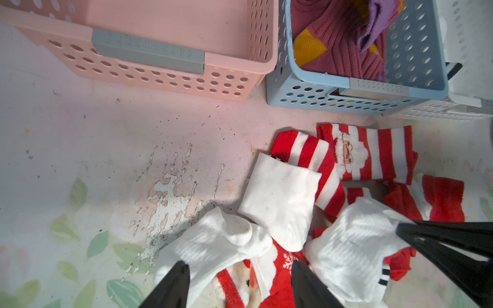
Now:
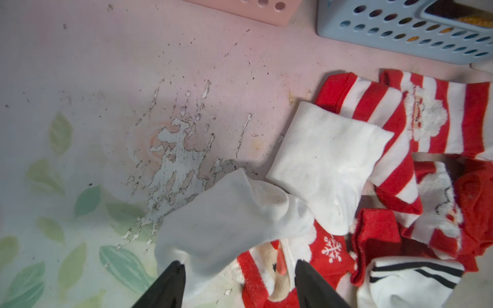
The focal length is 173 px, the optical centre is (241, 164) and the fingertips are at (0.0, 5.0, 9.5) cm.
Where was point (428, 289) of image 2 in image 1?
[368, 285]
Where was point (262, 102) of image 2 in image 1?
[231, 155]
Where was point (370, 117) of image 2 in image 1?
[311, 160]
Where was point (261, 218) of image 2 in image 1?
[232, 244]
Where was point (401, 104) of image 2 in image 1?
[329, 150]
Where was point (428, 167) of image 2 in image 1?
[357, 192]
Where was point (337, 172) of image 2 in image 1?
[288, 203]
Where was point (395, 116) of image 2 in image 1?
[326, 159]
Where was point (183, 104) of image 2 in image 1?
[172, 162]
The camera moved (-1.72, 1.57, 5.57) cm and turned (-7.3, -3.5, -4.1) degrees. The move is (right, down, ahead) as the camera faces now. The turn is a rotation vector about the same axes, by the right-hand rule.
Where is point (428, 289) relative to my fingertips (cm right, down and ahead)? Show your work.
Same point in image 1: (368, 285)
Lens distortion: small
Without the rotation = (368, 285) rotated by (7.3, 3.5, 4.1) degrees = (366, 268)
Parallax in x = 366 - 428 = -62 px
Pixels from centre = 366 - 241 = 125 px
Depth = (focal length * move right - pixels from centre * move ahead) / parallax = (173 * (-1.72) - 125 * 5.57) / (-62) = (-297.56 - 696.25) / (-62) = -993.81 / (-62) = 16.0 cm
Right of the camera ~ 17.5 cm
Down from the camera ~ 10.9 cm
From the fingertips = (right, down, depth) - fingertips = (17.5, 10.9, 16.0) - (0.0, 5.0, 9.5) = (17.5, 5.9, 6.5) cm
Between the fingers? no
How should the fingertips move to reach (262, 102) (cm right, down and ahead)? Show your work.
Same point in image 1: (231, 155)
Lens distortion: small, but non-square pixels can throw off triangulation
Depth by eye ~ 16.4 cm
Right of the camera ~ 2.0 cm
Down from the camera ~ -5.5 cm
From the fingertips = (right, down, depth) - fingertips = (2.0, -5.5, 16.4) - (0.0, 5.0, 9.5) = (2.0, -10.5, 6.9) cm
Between the fingers? no
